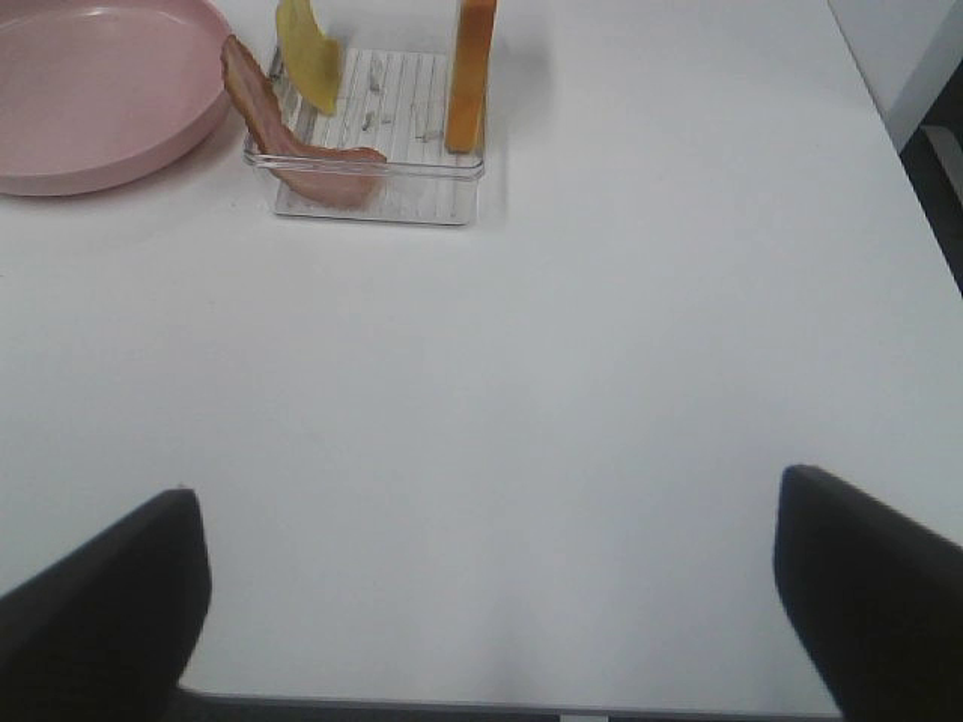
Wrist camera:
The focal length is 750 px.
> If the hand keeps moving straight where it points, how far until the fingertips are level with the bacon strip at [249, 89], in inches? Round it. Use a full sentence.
Projected onto the approach axis, the distance from the fingertips to the bacon strip at [249, 89] comes to 13 in.
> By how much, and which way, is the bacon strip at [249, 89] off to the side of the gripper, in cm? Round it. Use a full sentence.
The lateral shift required before the jaws line up with the bacon strip at [249, 89] is 12 cm left.
